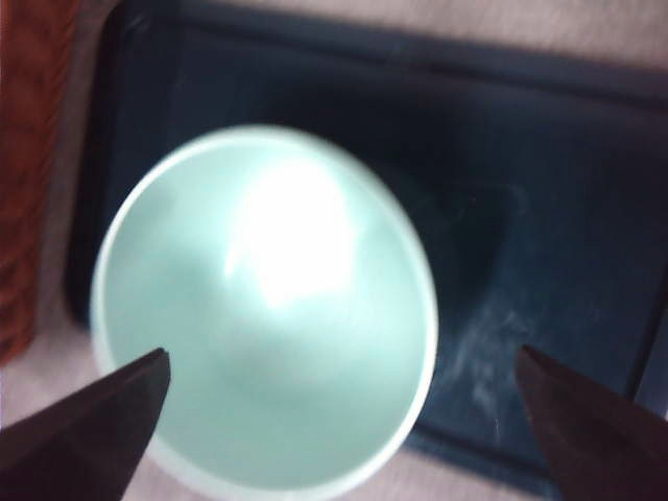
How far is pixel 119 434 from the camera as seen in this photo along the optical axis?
10.0 cm

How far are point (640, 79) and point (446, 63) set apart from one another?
0.221 ft

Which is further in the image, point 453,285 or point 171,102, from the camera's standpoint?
point 171,102

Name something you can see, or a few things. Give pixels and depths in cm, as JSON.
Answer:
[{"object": "teal bowl", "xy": [262, 312], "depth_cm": 21.2}, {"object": "dark rectangular plate", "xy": [543, 210], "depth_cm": 17.9}]

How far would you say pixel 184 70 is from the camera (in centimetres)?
21.2

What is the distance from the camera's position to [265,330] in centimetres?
21.2

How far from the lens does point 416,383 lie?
0.460 feet

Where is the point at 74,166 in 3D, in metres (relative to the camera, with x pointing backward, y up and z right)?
(-0.235, 0.041, -0.133)

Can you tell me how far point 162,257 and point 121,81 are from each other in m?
0.101

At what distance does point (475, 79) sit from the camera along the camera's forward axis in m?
0.181

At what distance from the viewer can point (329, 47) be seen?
0.194m

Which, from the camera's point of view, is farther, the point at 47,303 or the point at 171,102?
the point at 47,303

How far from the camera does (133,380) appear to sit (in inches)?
4.08

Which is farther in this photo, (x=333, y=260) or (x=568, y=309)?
(x=333, y=260)

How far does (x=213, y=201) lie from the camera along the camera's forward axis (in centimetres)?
17.9

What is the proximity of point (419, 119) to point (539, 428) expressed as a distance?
122 millimetres

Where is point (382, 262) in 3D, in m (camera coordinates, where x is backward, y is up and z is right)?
(-0.192, -0.005, 0.016)

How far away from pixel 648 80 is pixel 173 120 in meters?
0.191
